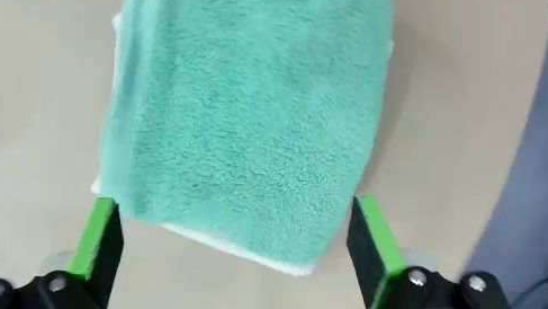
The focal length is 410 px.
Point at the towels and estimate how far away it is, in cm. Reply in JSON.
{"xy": [248, 150], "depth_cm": 25.7}
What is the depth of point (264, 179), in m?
0.257
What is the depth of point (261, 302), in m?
0.327
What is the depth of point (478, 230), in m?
0.258
